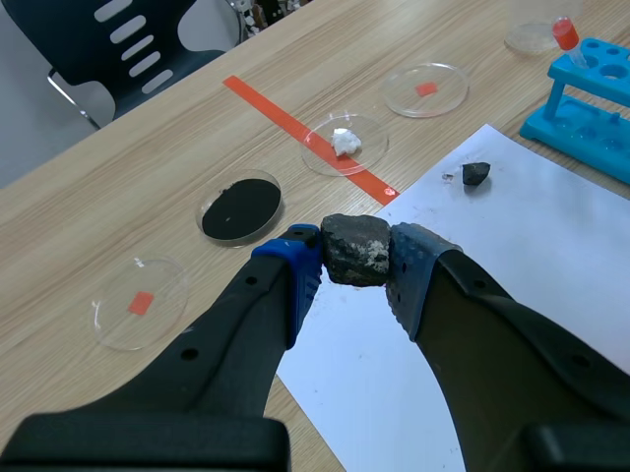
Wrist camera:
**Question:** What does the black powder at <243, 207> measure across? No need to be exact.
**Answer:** Roughly 80 mm

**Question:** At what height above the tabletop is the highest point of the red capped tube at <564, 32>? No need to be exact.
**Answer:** Roughly 118 mm

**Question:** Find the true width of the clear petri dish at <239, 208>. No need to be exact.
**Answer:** Roughly 89 mm

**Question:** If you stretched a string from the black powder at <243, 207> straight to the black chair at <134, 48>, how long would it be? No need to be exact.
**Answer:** Roughly 913 mm

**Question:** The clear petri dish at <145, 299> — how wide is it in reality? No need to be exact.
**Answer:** Roughly 93 mm

